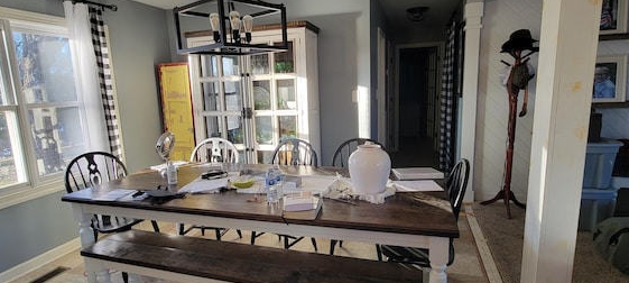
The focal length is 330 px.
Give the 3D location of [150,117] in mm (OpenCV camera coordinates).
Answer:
(-1821, -269, 3623)

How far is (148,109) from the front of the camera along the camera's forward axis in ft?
11.8

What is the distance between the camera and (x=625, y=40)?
2818 millimetres

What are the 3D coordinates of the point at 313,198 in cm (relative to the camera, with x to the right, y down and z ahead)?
(-1, 28, 164)

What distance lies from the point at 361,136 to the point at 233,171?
1.49 m

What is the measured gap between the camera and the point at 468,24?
311cm

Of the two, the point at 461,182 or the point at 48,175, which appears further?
the point at 48,175

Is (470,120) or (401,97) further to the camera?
(401,97)

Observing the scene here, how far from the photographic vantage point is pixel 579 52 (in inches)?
52.3

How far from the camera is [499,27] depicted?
312 centimetres

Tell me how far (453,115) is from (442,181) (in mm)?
2423

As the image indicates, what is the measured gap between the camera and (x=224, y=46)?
5.39 ft

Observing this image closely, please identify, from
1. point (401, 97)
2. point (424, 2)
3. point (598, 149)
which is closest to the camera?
point (598, 149)

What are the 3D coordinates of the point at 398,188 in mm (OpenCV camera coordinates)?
(471, 260, 1826)

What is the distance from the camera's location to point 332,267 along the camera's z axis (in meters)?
1.64

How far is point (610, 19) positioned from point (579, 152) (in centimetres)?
229

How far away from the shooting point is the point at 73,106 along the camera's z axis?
293 centimetres

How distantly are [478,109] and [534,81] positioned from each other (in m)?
0.54

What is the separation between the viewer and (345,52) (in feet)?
10.7

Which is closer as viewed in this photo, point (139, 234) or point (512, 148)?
point (139, 234)

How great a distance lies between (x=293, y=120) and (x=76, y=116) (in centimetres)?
198

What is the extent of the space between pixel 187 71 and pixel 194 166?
4.57ft

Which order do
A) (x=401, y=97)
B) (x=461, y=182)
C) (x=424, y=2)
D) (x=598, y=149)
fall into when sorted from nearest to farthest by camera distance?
(x=461, y=182)
(x=598, y=149)
(x=424, y=2)
(x=401, y=97)
